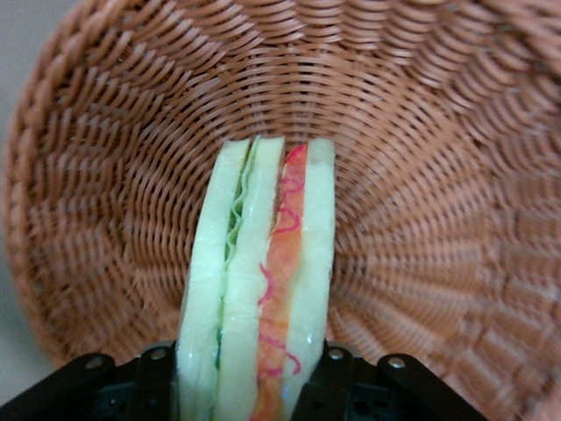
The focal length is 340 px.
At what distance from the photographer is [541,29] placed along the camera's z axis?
120 millimetres

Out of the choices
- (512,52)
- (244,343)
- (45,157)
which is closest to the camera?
(244,343)

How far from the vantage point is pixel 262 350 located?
105mm

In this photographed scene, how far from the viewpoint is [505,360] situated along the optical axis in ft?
0.60

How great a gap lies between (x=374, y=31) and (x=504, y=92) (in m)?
0.06

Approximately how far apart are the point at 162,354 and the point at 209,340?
2.1cm

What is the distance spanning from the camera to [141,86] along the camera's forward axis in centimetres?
16.8

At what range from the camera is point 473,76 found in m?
0.15

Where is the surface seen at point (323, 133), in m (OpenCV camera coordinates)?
(0.021, -0.042, 0.177)

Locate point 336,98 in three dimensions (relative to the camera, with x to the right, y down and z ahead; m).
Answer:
(0.027, -0.059, 0.172)

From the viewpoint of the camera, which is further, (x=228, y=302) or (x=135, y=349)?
(x=135, y=349)

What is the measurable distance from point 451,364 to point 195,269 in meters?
0.17

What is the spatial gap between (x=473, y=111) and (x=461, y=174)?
32 mm

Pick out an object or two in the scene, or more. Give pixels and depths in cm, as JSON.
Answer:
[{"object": "sandwich", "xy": [259, 289], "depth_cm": 11.3}]

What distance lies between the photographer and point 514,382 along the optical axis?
0.18m

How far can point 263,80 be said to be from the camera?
0.566 feet

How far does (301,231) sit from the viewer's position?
123 mm

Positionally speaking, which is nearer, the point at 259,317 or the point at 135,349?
the point at 259,317
